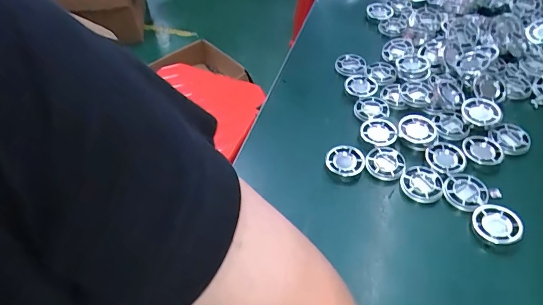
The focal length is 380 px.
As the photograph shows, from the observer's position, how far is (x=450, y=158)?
1.255 ft

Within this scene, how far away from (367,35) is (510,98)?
0.756 feet

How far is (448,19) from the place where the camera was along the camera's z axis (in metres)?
0.544

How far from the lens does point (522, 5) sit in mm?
552

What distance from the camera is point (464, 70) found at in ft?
1.540

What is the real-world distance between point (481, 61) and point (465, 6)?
143 millimetres

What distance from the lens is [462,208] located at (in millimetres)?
354

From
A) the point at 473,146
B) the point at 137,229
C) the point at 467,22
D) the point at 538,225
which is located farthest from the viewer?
the point at 467,22

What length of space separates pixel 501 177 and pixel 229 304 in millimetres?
311

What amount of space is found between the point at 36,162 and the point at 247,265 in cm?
11.5

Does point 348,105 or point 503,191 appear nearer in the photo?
point 503,191

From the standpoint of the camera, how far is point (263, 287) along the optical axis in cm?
21.1

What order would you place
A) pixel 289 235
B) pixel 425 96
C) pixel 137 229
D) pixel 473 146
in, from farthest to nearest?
pixel 425 96 > pixel 473 146 > pixel 289 235 > pixel 137 229

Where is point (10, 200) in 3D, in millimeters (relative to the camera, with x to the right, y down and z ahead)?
(-98, 18, 142)

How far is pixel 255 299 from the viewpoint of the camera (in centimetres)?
20.7

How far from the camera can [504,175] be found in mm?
377

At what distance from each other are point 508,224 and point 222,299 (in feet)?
0.896

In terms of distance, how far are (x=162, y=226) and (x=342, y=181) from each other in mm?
222

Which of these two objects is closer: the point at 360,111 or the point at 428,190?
the point at 428,190

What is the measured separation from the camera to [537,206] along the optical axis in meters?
0.350

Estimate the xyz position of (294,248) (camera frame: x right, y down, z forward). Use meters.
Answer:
(0.014, 0.059, 0.233)

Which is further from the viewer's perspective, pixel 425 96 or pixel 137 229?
pixel 425 96

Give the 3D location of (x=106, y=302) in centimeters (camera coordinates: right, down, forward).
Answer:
(-8.3, 7.6, 19.2)
